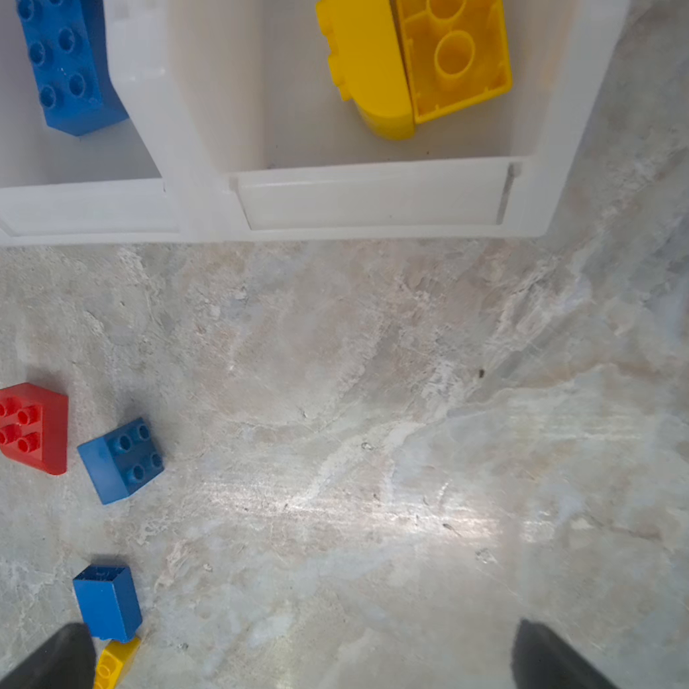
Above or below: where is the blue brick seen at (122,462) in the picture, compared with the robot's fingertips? above
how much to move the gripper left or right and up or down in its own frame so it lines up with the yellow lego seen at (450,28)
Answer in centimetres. right 5.0 centimetres; up 12.3 centimetres
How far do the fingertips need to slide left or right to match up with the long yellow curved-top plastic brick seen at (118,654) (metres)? left 0.115 metres
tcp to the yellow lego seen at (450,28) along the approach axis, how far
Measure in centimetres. 12.4 centimetres
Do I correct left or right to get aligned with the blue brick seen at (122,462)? left
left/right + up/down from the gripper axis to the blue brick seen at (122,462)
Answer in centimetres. left 9.2 centimetres; down 4.4 centimetres
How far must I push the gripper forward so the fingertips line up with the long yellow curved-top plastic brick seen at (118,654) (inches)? 4.7 inches
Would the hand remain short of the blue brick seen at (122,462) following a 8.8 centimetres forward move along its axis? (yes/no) yes
